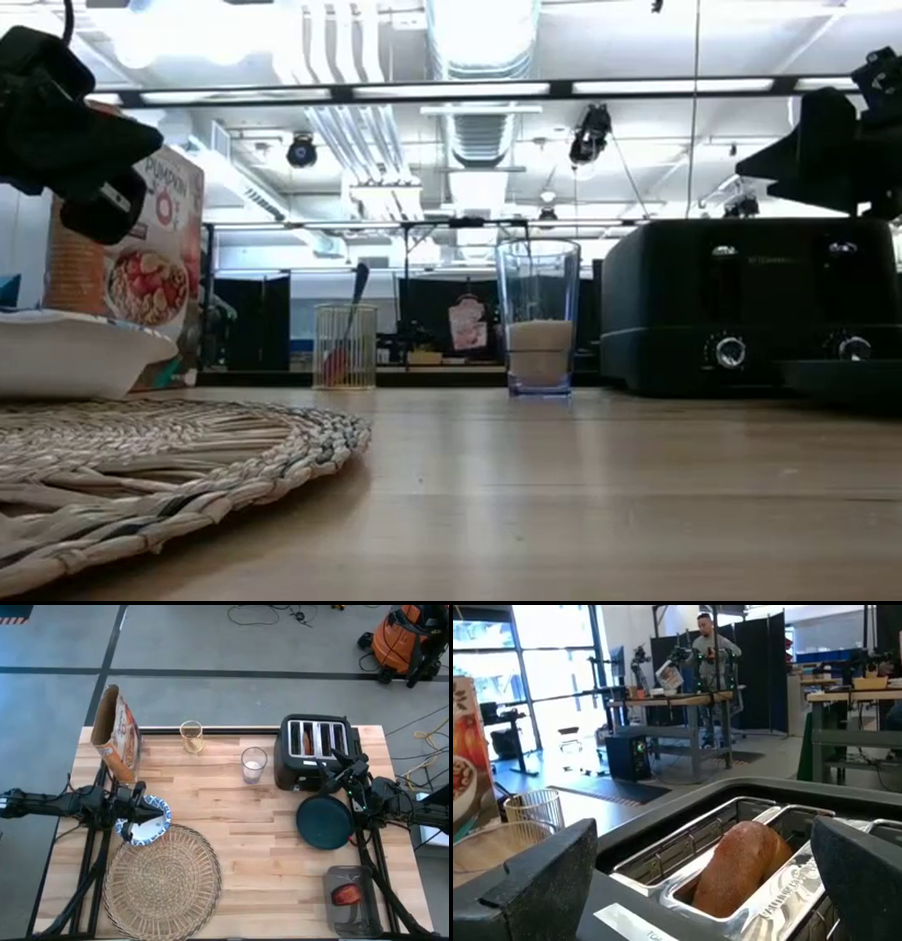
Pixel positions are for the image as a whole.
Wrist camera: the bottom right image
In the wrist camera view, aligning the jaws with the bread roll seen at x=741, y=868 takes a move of 1in right and 2in down.
